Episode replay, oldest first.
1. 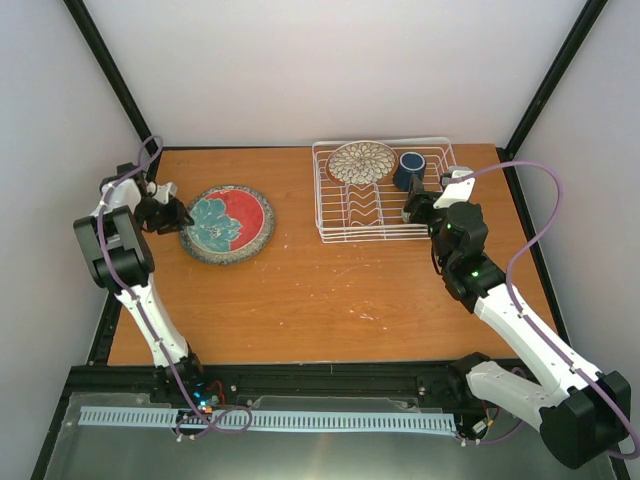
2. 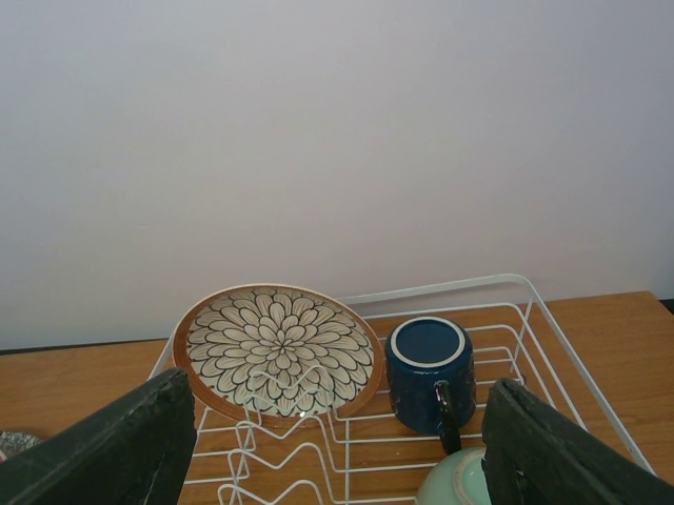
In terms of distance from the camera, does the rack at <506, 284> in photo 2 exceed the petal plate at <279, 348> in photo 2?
Yes.
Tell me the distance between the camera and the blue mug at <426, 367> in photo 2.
37.2 centimetres.
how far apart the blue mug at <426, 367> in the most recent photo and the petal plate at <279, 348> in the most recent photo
15.0 centimetres.
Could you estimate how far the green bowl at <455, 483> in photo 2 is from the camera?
29.9 centimetres.
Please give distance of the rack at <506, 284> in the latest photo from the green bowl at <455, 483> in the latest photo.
33.6 centimetres.
